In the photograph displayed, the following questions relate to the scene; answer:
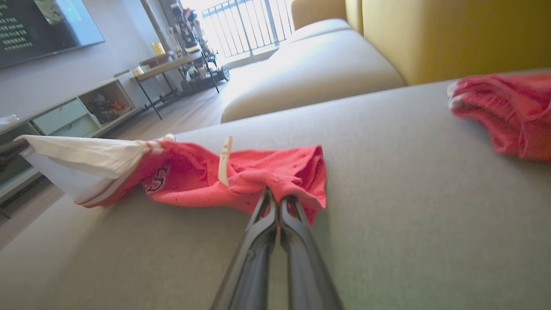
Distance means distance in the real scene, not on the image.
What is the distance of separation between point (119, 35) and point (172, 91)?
2.872 ft

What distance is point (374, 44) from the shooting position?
3.132 feet

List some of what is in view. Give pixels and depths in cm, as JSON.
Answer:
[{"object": "dark printed number", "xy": [157, 181], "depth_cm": 26.5}]

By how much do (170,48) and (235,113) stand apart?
3.268 m

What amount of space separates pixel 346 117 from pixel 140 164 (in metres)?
0.286

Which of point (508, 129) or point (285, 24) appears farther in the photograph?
point (285, 24)

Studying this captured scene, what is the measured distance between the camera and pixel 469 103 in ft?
0.706

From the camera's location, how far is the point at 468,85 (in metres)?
0.216

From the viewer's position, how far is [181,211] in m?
0.256

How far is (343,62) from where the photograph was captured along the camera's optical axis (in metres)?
0.696

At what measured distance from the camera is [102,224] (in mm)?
288

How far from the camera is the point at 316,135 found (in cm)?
29.9

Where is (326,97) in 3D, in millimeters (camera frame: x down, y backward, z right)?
(-208, -586, 142)

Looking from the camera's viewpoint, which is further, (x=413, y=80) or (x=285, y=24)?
(x=285, y=24)

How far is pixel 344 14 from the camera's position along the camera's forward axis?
2.272 metres

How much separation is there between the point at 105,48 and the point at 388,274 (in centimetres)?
346.2

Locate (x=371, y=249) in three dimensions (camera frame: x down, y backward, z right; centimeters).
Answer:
(5.9, -16.0, 7.3)

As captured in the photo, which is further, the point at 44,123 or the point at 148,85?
the point at 148,85
